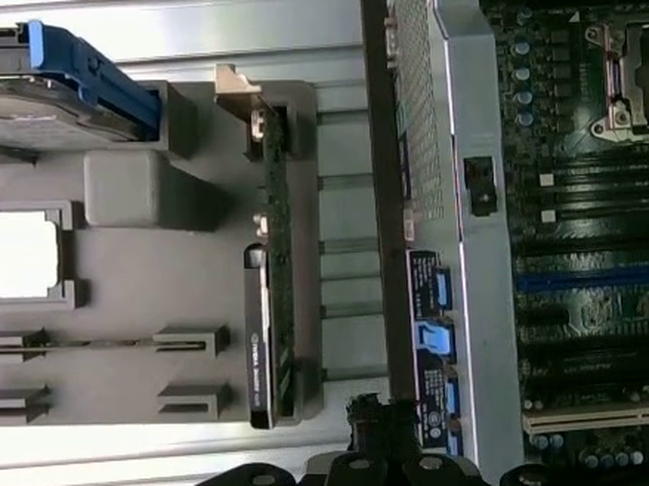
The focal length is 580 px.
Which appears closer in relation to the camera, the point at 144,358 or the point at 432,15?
the point at 432,15

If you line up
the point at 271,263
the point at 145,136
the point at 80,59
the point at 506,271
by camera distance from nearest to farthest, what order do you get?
the point at 506,271
the point at 80,59
the point at 271,263
the point at 145,136

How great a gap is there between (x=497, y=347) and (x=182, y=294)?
221mm

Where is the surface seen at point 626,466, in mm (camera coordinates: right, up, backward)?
(179, -133, -334)

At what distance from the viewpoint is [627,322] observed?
337 millimetres

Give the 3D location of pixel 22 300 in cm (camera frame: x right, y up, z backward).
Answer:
(-17.9, -3.4, -35.1)

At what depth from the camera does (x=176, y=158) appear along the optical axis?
355 millimetres

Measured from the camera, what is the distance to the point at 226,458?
36.6 cm

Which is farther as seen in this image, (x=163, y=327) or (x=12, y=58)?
(x=163, y=327)

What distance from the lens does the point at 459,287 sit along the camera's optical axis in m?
0.20

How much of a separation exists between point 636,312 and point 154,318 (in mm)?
291

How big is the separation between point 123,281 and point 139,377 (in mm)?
60

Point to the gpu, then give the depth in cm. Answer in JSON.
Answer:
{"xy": [265, 322], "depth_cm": 28.3}

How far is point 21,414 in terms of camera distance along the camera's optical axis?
1.111ft

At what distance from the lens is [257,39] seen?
1.187 ft

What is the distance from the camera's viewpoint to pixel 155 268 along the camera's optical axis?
14.16 inches

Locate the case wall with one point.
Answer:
[399,113]

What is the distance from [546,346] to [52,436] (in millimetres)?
310

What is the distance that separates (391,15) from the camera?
0.33 metres
